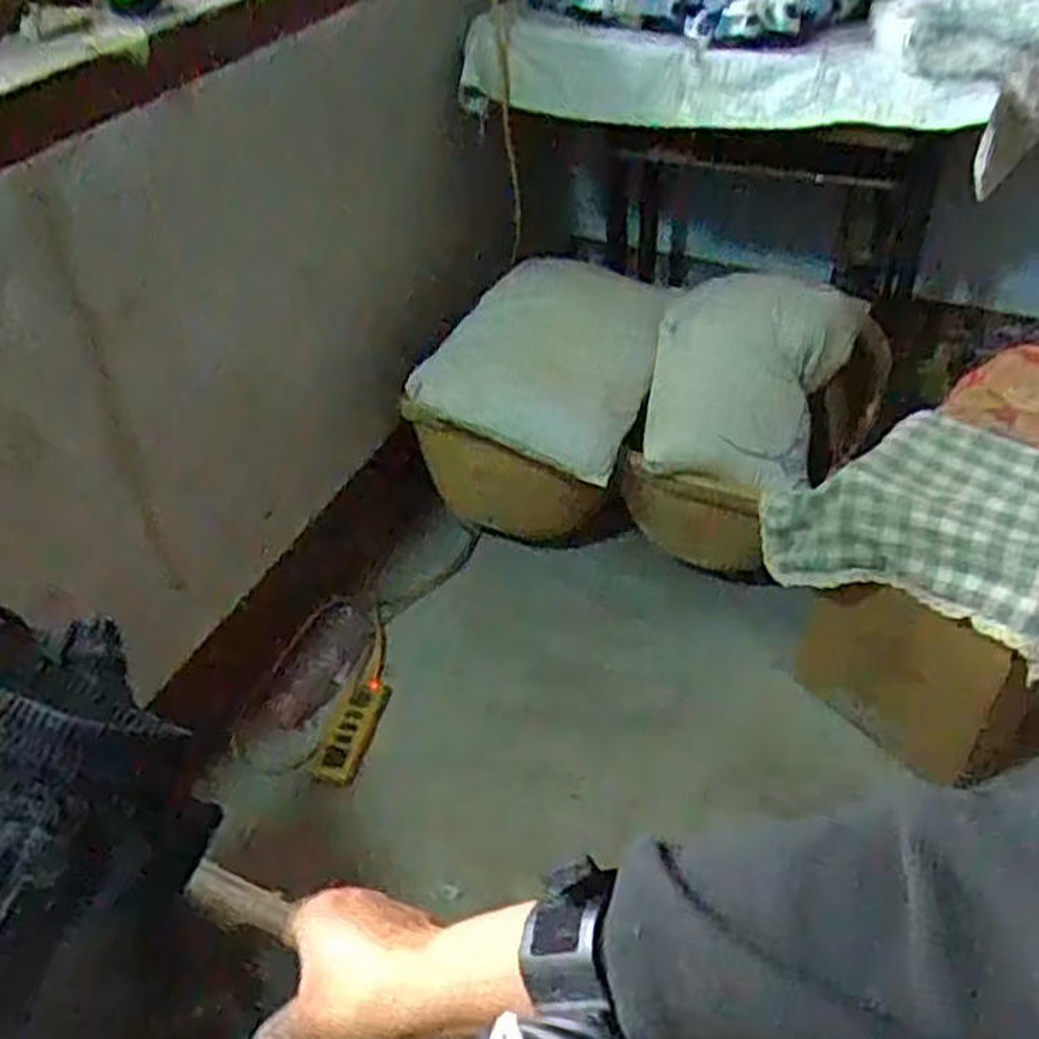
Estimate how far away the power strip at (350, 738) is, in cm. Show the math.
Endpoints: (375, 678), (327, 784)
True size ≈ 17.1 cm
Size in the image = √((375 - 327)² + (784 - 678)²) = 116 px
Focal length ≈ 930 px
Depth = focal length × true size / size in the image = 930 × 17.1 / 116 = 137.1 cm
